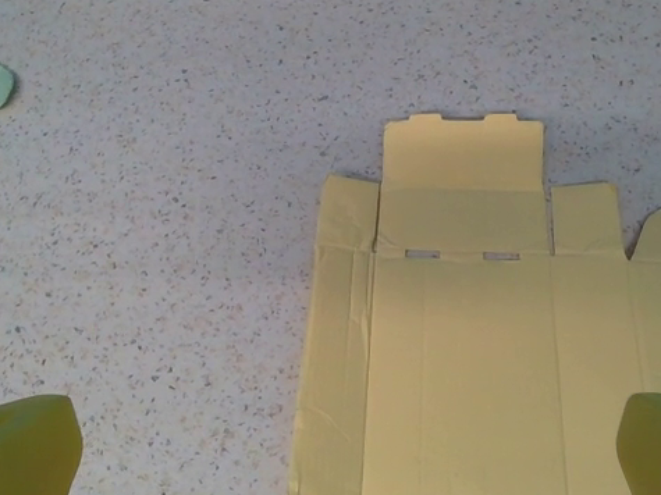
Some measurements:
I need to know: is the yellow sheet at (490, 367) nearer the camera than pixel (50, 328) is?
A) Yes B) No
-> A) Yes
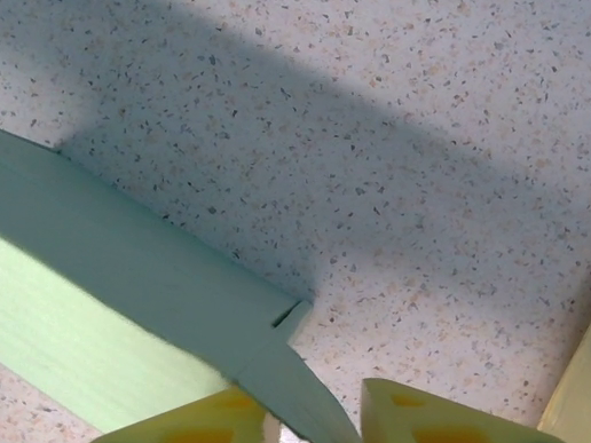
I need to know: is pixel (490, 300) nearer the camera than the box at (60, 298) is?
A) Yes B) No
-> B) No
